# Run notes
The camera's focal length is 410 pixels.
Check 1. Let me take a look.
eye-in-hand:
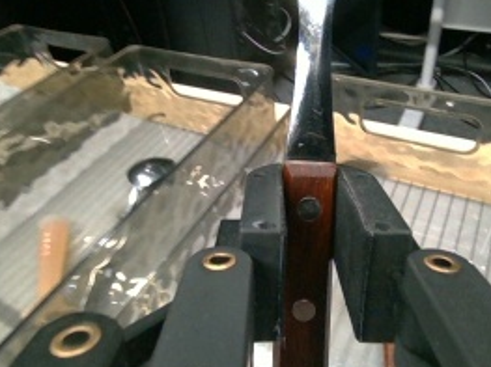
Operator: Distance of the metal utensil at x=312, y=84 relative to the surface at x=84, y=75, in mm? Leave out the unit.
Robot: 343
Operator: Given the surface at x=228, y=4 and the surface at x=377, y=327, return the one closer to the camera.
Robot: surface at x=377, y=327
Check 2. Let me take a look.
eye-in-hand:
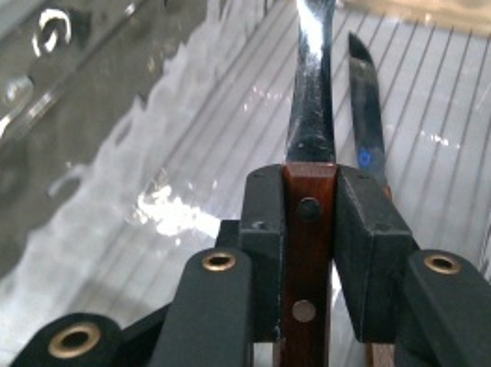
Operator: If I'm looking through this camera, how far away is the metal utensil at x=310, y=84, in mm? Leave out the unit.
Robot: 90
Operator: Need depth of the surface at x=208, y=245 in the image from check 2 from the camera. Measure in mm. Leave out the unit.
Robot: 179
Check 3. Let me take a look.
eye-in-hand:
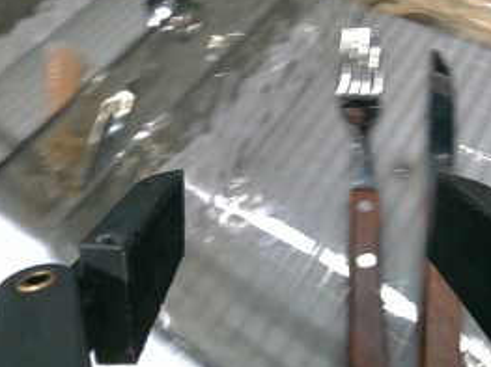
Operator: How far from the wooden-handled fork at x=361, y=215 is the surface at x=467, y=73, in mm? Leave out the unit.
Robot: 120
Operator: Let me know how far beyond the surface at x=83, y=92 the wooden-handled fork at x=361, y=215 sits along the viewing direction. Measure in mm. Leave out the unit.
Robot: 37
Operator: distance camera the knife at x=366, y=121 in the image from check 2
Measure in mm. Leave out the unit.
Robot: 200
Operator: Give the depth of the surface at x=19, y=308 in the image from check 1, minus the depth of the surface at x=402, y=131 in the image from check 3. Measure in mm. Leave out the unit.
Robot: 58
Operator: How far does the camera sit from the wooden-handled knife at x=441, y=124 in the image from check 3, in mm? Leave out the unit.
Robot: 219
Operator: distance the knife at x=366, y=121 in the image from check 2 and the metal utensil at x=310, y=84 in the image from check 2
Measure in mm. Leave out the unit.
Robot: 119
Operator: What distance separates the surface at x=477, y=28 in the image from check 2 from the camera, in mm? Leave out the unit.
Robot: 221
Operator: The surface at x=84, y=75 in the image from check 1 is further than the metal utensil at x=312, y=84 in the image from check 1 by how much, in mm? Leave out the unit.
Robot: 291
